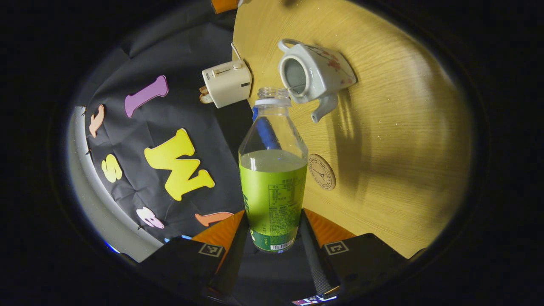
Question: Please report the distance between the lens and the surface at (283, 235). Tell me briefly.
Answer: The estimated depth of the surface at (283, 235) from the camera is 0.107 metres.

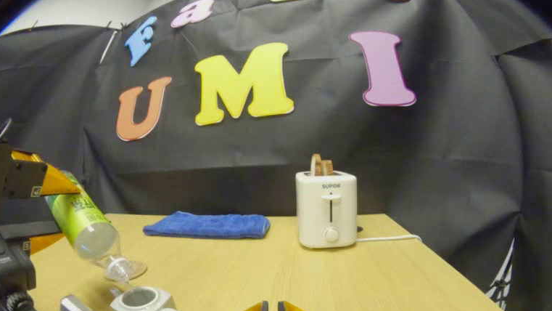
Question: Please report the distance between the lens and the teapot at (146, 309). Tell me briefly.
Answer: The estimated depth of the teapot at (146, 309) from the camera is 0.149 metres.

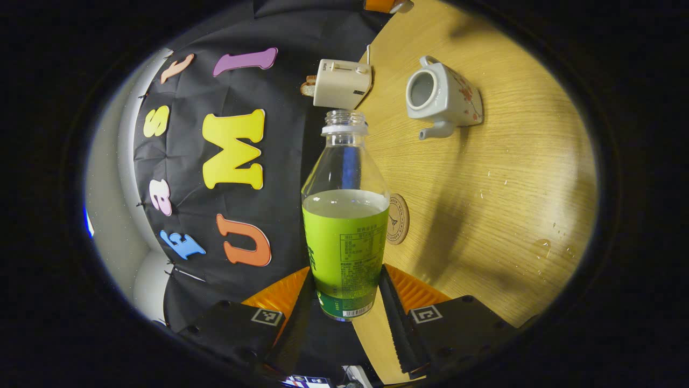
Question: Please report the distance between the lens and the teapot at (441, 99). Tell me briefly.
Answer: The estimated depth of the teapot at (441, 99) from the camera is 0.089 metres.

